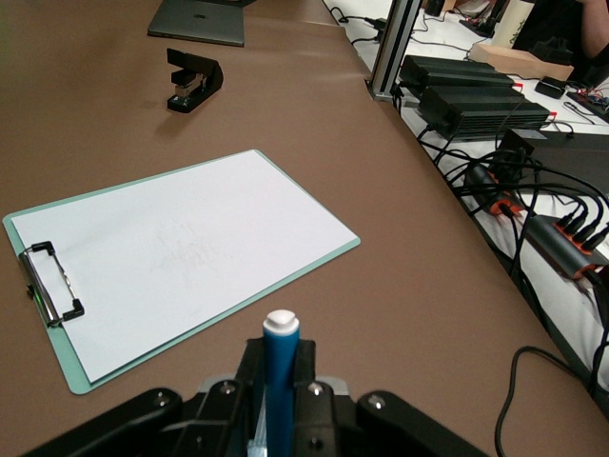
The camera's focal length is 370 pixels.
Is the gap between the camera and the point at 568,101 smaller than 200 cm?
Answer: Yes
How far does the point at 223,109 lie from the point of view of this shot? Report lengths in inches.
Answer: 24.4 in
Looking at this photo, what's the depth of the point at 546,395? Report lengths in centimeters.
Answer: 32.9 cm
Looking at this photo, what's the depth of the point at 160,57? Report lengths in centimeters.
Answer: 72.8 cm
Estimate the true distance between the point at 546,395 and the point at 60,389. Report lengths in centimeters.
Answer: 40.2 cm
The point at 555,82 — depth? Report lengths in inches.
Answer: 41.2 in
